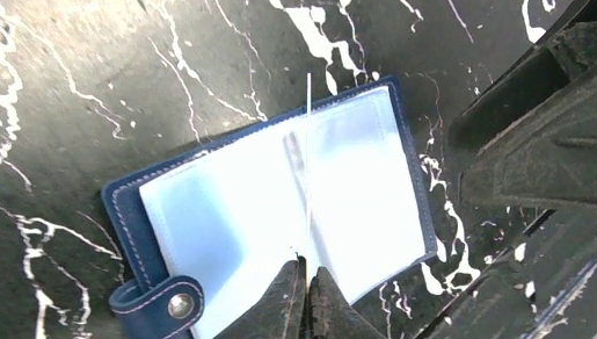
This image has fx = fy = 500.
depth check: pixel x=256, y=30 vs pixel x=132, y=281, which is farther
Reply in plain English.
Checking pixel x=256, y=30 against pixel x=132, y=281, the farther from the camera turns out to be pixel x=256, y=30.
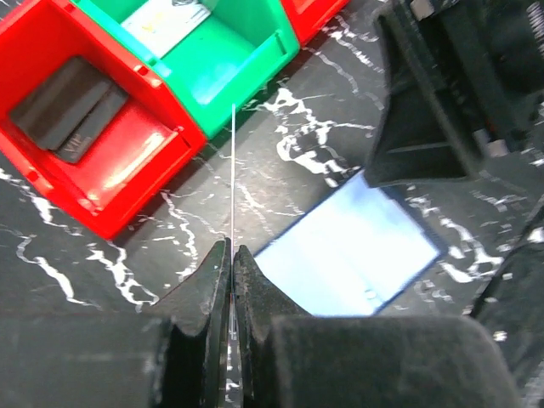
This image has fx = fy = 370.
depth check: pixel x=374, y=209 vs pixel x=123, y=213, which is farther
Reply in plain English.
Checking pixel x=374, y=209 against pixel x=123, y=213, the farther from the camera turns out to be pixel x=374, y=209.
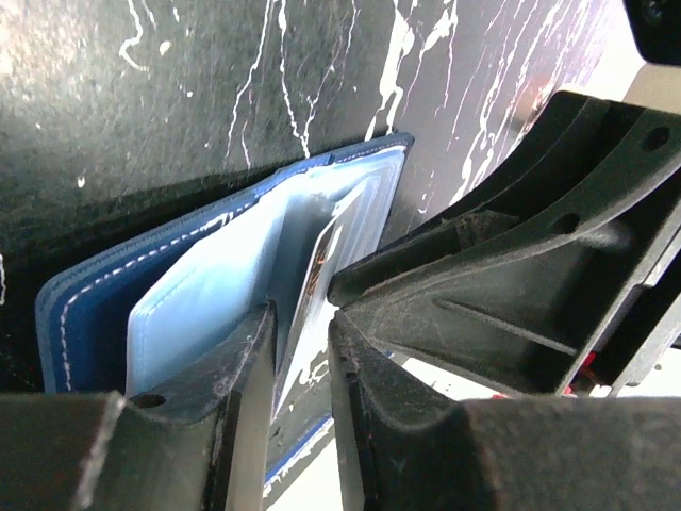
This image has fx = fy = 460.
depth check: pixel x=669, y=59 vs pixel x=334, y=83, which is farther
Reply in plain English.
Checking pixel x=669, y=59 against pixel x=334, y=83, the farther from the camera turns out to be pixel x=669, y=59.
